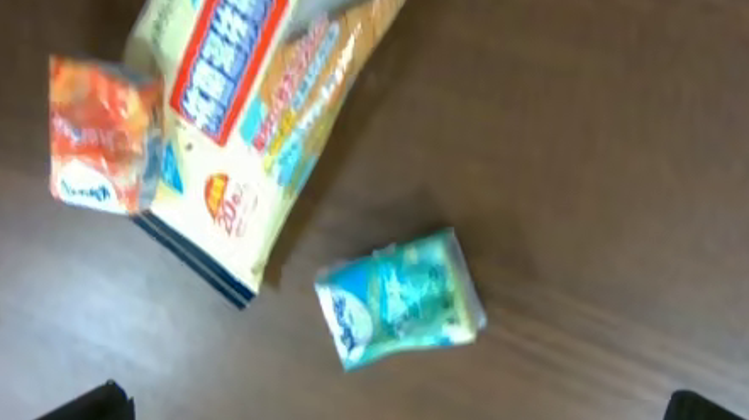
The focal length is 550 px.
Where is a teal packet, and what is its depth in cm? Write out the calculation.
Position in the image: (400, 300)
Edges: (327, 326), (471, 281)
Apparent size = sqrt((471 - 327)^2 + (326 - 281)^2) = 151 px
Physical size ≈ 7.5 cm
Depth = focal length * physical size / apparent size = 550 * 7.5 / 151 = 27.3 cm
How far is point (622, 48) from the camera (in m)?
0.241
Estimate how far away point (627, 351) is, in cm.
26.1
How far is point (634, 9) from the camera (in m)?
0.237
